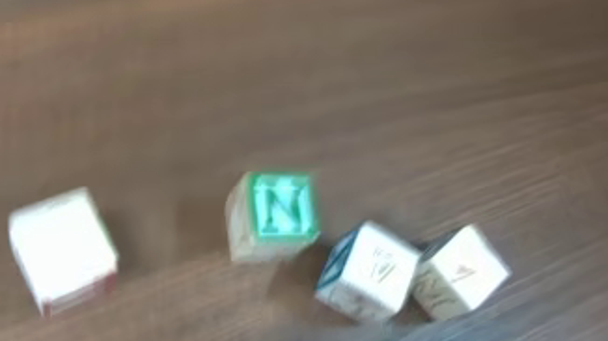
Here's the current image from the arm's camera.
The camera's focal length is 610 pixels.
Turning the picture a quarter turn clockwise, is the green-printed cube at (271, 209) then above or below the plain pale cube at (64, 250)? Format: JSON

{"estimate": "below"}

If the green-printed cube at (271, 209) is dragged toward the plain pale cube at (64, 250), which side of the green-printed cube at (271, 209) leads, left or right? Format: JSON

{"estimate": "left"}

